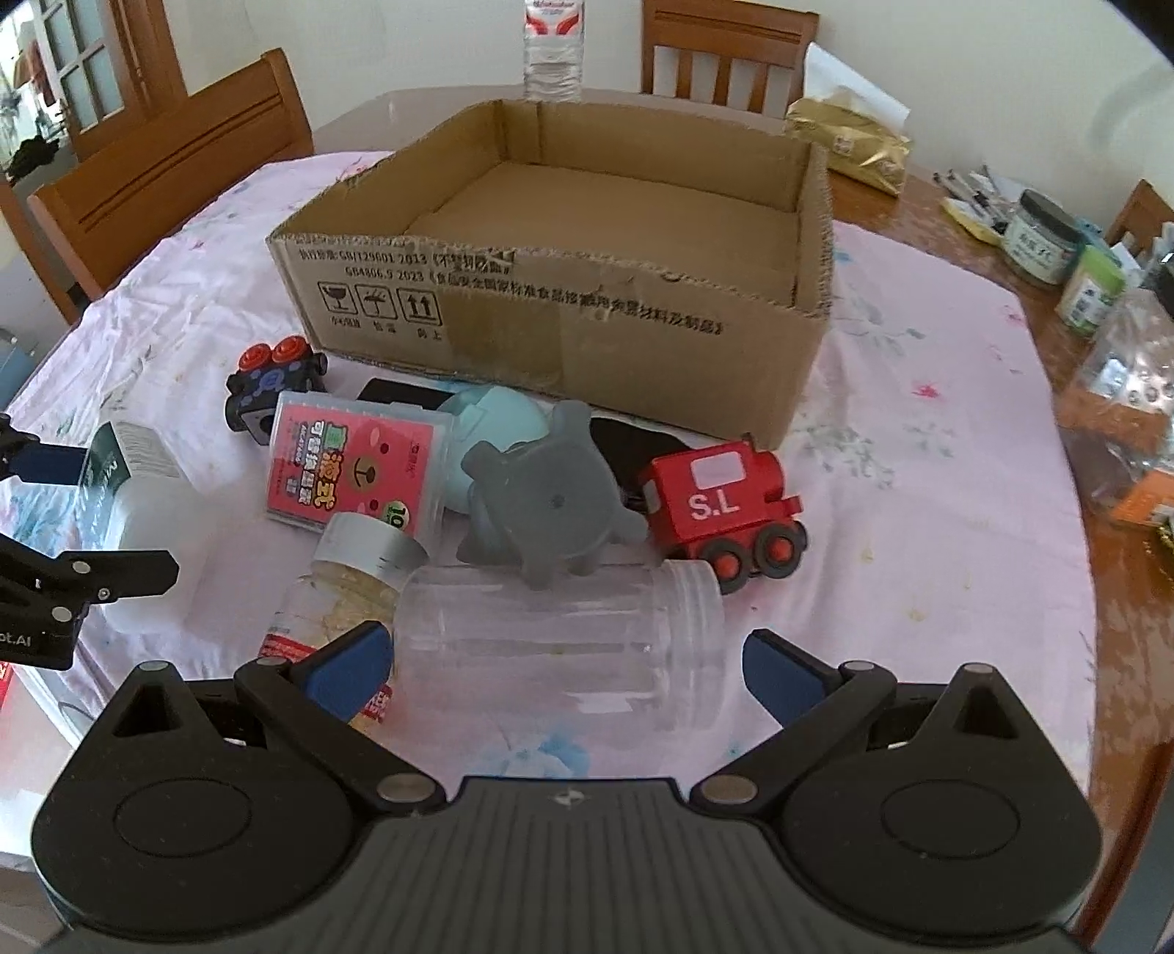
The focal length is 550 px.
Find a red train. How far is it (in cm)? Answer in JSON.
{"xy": [719, 505], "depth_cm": 17.4}
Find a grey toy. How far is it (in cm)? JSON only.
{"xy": [544, 501], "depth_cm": 14.1}
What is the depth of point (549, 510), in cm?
14.1
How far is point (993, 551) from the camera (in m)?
0.20
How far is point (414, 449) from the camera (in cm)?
19.2
